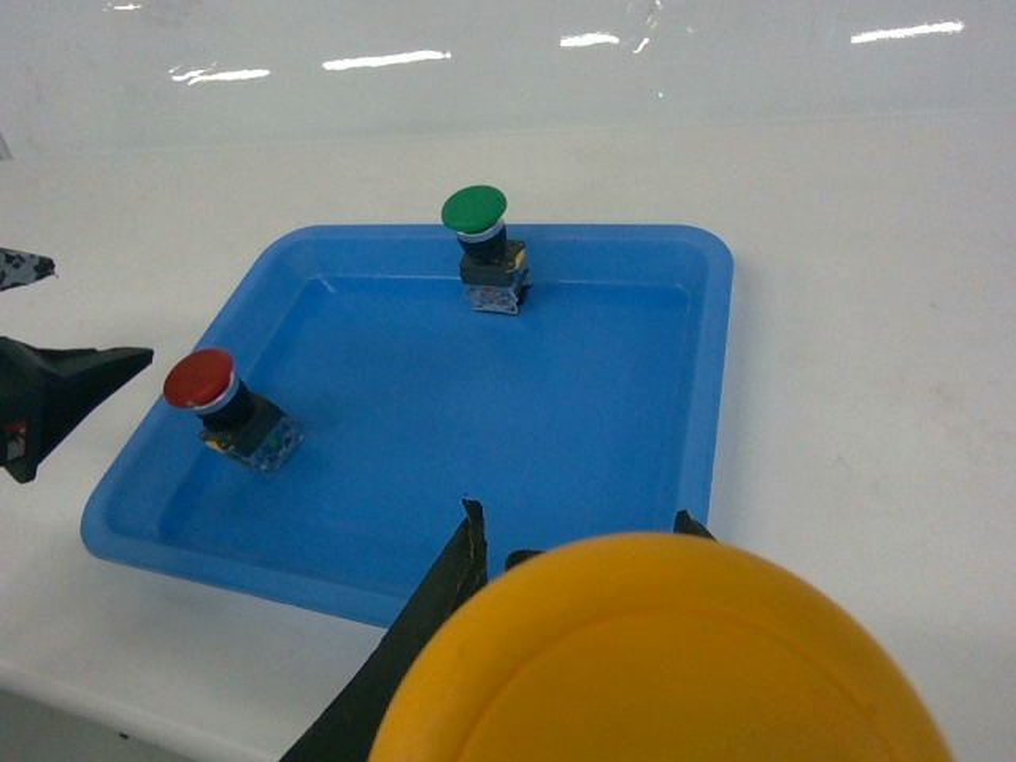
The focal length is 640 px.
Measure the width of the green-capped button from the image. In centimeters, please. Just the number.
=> 3.6
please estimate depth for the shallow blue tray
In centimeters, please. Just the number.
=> 34.9
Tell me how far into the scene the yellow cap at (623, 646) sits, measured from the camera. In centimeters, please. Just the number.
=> 6.3
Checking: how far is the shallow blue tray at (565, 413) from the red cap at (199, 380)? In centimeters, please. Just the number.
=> 19.1
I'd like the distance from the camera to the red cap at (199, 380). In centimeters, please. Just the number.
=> 32.2
